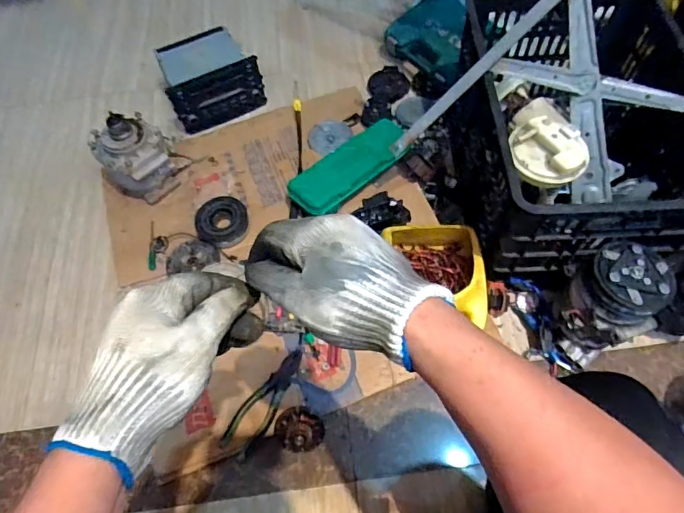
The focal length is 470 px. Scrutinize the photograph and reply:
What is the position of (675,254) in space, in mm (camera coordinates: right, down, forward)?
(541, -4, 763)

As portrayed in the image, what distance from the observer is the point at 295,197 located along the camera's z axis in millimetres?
933

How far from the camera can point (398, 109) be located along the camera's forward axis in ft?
3.65

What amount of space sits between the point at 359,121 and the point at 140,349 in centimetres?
91.4

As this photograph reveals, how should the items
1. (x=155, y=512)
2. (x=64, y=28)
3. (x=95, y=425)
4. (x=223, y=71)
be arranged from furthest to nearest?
(x=64, y=28), (x=223, y=71), (x=155, y=512), (x=95, y=425)

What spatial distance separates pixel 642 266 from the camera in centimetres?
67.4

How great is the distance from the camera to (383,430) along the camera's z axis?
78.3 centimetres

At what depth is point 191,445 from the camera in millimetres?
766

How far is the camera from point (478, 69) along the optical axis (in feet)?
2.53

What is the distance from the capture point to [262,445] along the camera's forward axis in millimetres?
766

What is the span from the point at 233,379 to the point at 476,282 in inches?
17.62

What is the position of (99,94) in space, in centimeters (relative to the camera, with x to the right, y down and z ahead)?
(-63.5, -42.4, 123.0)

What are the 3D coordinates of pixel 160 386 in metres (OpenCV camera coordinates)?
(-0.106, 0.076, 0.275)

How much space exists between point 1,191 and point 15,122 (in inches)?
8.66

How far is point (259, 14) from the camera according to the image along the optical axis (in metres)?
1.31

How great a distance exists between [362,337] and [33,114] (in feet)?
4.23

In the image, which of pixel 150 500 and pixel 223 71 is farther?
pixel 223 71

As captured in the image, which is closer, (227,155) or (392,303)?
(392,303)

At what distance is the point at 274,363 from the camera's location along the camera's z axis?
0.83 meters

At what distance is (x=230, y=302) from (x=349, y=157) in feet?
2.22

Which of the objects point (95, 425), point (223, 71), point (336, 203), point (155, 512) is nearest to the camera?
point (95, 425)

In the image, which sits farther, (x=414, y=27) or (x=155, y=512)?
(x=414, y=27)

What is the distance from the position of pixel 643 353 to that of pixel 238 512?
0.73 metres
